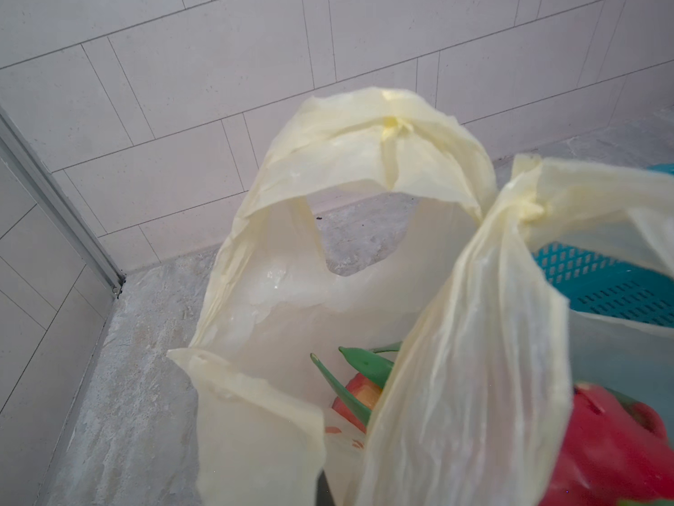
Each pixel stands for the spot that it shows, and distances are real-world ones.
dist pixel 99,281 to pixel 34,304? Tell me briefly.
Around 5.2 inches.
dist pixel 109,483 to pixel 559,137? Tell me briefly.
Around 34.1 inches.
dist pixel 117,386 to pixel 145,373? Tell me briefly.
Around 1.5 inches.
